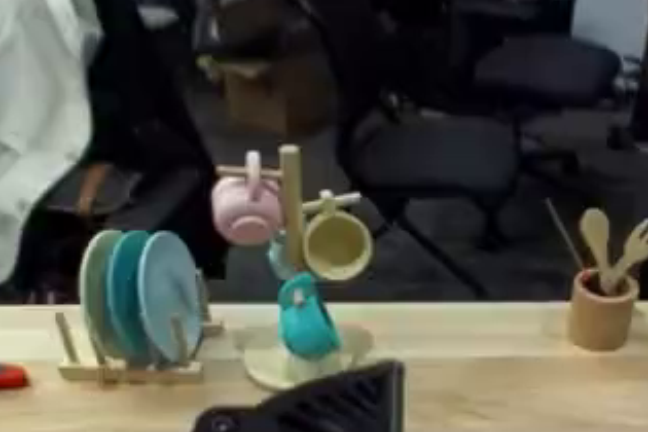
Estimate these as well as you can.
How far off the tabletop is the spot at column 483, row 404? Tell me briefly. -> The spot at column 483, row 404 is 0.0cm above the tabletop.
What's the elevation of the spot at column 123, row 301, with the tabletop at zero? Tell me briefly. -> Measured up from the tabletop, the spot at column 123, row 301 is at 9.5cm.
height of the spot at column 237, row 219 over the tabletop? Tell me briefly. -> Measured up from the tabletop, the spot at column 237, row 219 is at 16.3cm.
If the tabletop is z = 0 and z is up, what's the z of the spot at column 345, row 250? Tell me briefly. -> Relative to the tabletop, the height of the spot at column 345, row 250 is 12.5cm.
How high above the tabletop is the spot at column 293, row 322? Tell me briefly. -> The spot at column 293, row 322 is 8.3cm above the tabletop.
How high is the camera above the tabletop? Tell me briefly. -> The lens's height over the tabletop is 45.9cm.
